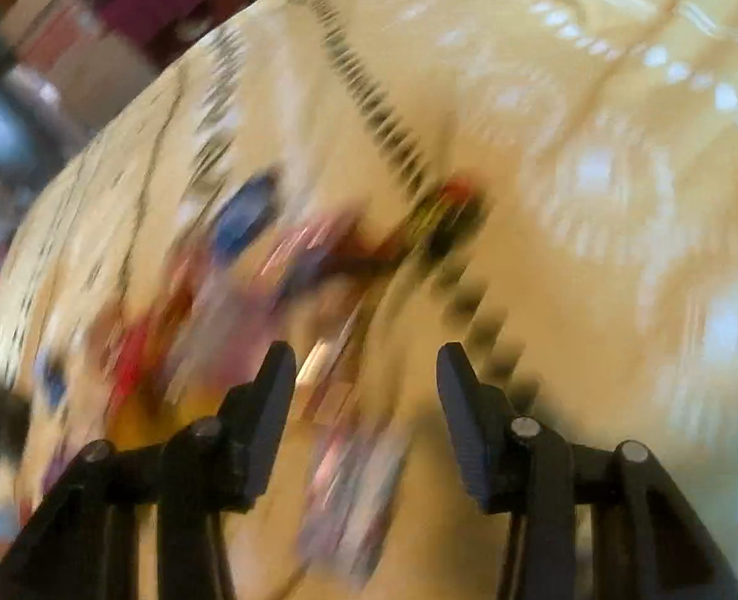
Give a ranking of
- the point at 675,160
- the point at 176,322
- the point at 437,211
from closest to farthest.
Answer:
the point at 675,160
the point at 437,211
the point at 176,322

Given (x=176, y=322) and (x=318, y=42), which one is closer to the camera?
(x=176, y=322)

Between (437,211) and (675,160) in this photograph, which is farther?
(437,211)

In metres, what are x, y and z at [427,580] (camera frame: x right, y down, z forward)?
(0.024, 0.115, 0.124)

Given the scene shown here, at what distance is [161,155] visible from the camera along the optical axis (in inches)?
17.95

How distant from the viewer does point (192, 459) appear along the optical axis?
68 mm

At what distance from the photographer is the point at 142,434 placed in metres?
0.197

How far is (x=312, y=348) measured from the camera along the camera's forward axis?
0.200 metres

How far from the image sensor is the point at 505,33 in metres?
0.234

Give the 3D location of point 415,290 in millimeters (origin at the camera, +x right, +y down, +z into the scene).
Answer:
(23, -4, 190)

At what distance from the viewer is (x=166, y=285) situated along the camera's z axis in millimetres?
267

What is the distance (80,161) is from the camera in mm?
794

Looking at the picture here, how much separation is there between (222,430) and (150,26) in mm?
1530

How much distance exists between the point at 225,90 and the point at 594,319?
530 millimetres

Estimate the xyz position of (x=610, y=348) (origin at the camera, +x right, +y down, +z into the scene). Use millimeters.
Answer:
(96, 22, 131)

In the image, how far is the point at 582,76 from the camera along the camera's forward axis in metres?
0.190

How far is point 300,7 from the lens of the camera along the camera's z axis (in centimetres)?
52.0

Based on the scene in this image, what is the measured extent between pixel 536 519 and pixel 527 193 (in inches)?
6.15

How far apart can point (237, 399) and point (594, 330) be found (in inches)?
5.30

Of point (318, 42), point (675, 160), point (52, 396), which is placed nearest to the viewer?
point (675, 160)

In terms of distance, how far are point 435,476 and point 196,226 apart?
293 mm

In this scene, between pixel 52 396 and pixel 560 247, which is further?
pixel 52 396

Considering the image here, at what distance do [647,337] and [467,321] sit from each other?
0.269 feet
